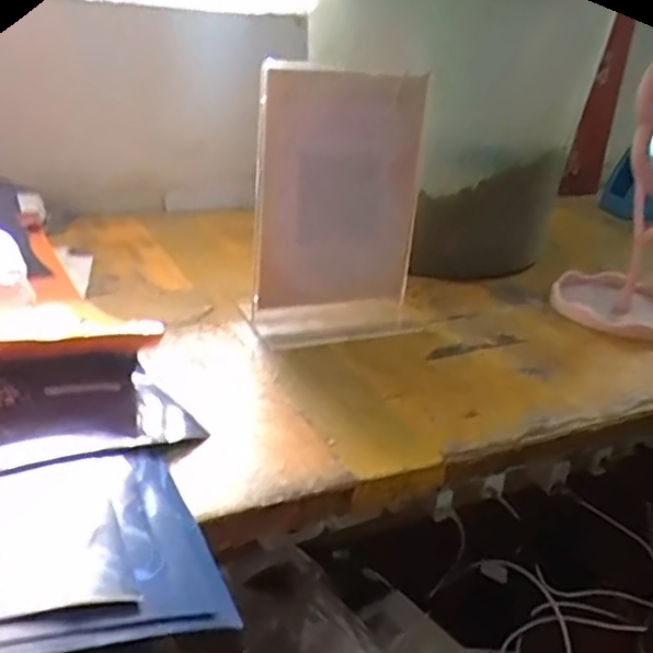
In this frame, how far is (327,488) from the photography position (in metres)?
0.284

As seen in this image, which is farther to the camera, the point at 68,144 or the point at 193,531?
the point at 68,144

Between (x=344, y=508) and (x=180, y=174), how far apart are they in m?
0.418

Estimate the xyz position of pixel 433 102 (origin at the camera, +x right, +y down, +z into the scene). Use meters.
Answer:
(0.095, -0.200, 0.612)

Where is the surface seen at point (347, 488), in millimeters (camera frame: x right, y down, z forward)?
(9, 68, 288)

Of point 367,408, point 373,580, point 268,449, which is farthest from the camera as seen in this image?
point 373,580

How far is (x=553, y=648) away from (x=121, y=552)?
1.979ft

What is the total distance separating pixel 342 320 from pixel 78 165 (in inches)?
14.57

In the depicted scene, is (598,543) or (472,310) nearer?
(472,310)

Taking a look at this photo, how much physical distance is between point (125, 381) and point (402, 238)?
0.645 ft

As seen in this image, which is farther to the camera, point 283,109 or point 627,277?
point 627,277

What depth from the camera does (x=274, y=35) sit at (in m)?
0.632

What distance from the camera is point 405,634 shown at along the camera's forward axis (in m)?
0.601

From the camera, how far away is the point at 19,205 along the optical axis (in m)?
0.534

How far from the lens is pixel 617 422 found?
0.352m

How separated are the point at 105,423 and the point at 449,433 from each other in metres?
0.158

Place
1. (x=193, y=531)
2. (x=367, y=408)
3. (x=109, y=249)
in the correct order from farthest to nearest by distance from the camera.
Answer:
(x=109, y=249)
(x=367, y=408)
(x=193, y=531)

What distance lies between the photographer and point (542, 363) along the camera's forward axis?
0.402m

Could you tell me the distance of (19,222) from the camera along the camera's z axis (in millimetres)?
499

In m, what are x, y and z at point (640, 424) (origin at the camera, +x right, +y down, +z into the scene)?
(0.168, 0.053, 0.368)

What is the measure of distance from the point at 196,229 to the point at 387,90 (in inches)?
10.29

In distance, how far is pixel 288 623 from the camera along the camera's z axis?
53.7cm

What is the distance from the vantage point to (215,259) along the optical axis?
1.735 feet
